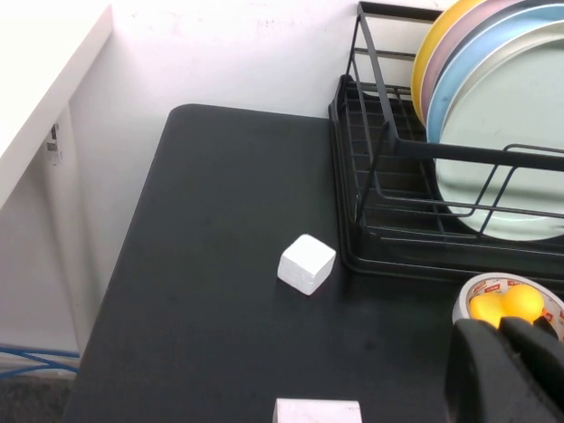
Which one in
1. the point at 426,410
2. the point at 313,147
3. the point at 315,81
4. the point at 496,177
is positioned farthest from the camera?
the point at 315,81

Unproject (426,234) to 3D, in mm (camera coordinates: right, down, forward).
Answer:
(127, 20, 483)

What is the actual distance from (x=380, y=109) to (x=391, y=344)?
0.370m

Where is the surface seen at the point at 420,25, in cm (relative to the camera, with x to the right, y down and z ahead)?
(17.4, -23.3, 69.6)

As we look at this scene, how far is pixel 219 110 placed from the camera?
2.291 feet

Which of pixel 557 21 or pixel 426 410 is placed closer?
pixel 426 410

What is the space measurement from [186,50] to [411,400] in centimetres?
51.0

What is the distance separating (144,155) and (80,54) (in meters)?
0.210

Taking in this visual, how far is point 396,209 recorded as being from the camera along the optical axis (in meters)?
0.527

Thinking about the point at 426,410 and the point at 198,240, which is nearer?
the point at 426,410

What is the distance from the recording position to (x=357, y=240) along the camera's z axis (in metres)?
0.487

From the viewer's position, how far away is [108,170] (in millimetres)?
824

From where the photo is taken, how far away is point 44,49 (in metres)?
0.607

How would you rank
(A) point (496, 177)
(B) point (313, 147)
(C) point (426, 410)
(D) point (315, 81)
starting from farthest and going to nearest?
1. (D) point (315, 81)
2. (B) point (313, 147)
3. (A) point (496, 177)
4. (C) point (426, 410)

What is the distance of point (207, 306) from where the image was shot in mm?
439

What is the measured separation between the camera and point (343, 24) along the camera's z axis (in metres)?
0.681

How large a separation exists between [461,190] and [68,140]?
51.1 centimetres

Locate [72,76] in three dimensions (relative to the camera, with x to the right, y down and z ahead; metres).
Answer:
(-0.228, -0.147, 0.604)

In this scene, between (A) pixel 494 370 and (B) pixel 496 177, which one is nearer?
(A) pixel 494 370

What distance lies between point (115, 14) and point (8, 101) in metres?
0.214

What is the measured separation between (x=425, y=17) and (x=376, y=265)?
1.190ft

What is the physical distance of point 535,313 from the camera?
0.428 m

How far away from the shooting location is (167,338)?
1.349 ft
